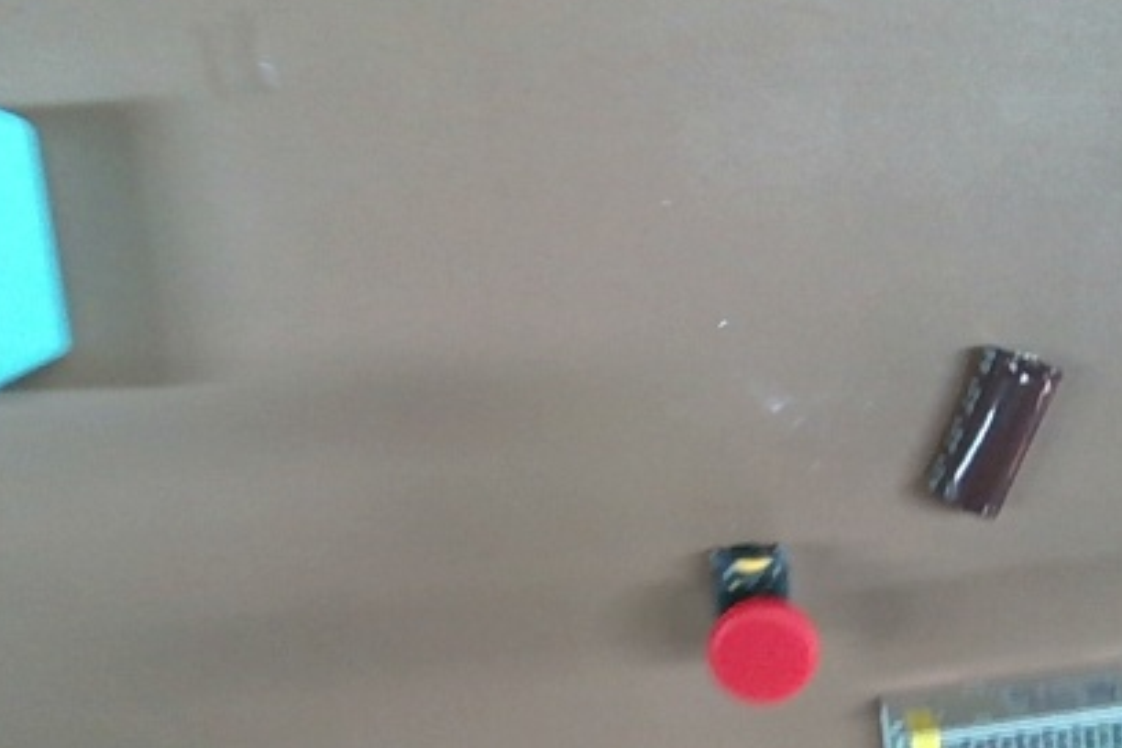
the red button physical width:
3.8 centimetres
